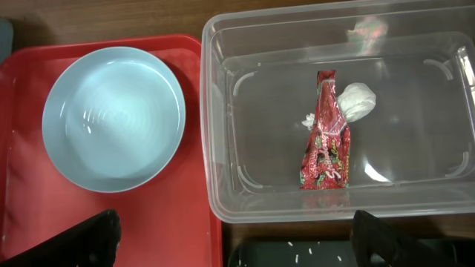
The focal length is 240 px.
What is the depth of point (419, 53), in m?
0.30
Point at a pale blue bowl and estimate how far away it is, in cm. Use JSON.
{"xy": [114, 110], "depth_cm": 31.7}
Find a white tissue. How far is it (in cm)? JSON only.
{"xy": [357, 99], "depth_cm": 26.8}
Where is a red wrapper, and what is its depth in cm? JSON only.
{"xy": [325, 164], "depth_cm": 27.0}
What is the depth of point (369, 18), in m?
0.23
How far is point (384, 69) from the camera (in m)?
0.30
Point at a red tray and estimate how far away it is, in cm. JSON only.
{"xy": [168, 221], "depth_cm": 29.4}
